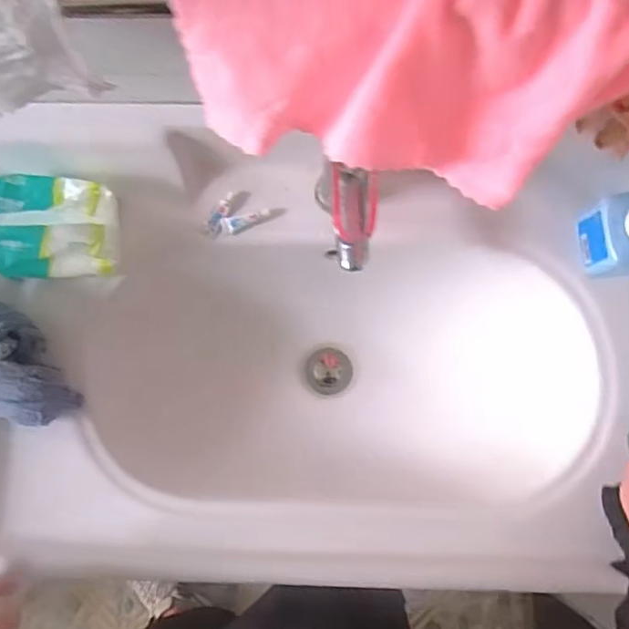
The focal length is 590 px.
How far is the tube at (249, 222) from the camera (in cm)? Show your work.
Edges: (220, 226), (272, 216)
Real span: about 5.7 cm
Apparent span = sqrt((272 - 220)^2 + (226 - 216)^2) = 53 px
Depth = focal length * real span / apparent span = 590 * 5.7 / 53 = 63.5 cm
